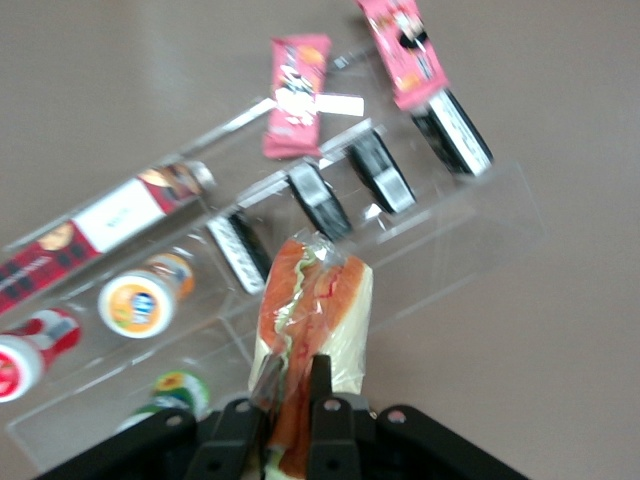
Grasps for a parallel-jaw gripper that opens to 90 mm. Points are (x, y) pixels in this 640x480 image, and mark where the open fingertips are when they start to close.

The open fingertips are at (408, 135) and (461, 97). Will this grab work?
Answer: Yes

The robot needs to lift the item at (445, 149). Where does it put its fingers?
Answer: [[415, 154], [477, 113]]

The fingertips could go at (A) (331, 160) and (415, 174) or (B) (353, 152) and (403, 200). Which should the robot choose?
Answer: A

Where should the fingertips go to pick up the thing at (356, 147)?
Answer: [[353, 189], [401, 159]]

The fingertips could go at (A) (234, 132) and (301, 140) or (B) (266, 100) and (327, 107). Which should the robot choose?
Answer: B

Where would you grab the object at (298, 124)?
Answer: [[266, 99], [329, 104]]

